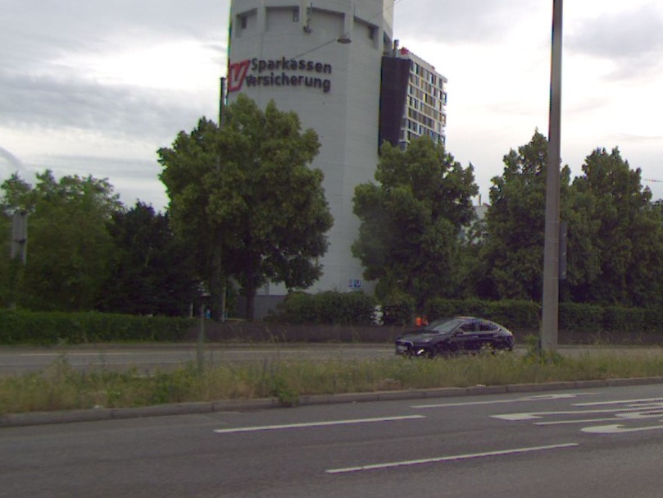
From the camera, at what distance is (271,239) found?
122ft

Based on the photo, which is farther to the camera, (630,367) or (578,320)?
(578,320)

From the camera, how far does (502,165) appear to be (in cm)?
5215

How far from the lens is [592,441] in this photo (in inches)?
343

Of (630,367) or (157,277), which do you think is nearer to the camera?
(630,367)

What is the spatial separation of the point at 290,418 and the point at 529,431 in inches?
135

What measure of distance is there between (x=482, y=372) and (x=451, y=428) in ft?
20.7

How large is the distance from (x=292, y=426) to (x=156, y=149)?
29639 mm

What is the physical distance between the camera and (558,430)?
32.0 ft

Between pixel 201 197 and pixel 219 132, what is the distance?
3.01 m

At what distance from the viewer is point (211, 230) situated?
37.4 metres

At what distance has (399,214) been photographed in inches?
1678

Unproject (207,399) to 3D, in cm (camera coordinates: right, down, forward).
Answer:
(-190, 230, 1335)

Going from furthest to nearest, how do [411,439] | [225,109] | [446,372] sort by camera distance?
[225,109]
[446,372]
[411,439]

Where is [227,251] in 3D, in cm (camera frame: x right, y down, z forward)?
(-479, 14, 4041)

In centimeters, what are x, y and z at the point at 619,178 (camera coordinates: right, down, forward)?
(2024, -492, 5485)

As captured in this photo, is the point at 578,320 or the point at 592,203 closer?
the point at 578,320

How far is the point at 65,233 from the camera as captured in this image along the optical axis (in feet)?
113

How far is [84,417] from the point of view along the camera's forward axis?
12.1 m

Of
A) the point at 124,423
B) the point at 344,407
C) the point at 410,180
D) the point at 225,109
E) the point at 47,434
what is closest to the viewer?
the point at 47,434

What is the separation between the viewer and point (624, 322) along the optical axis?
5234cm

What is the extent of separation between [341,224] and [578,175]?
24.5 m

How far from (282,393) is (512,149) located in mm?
41410
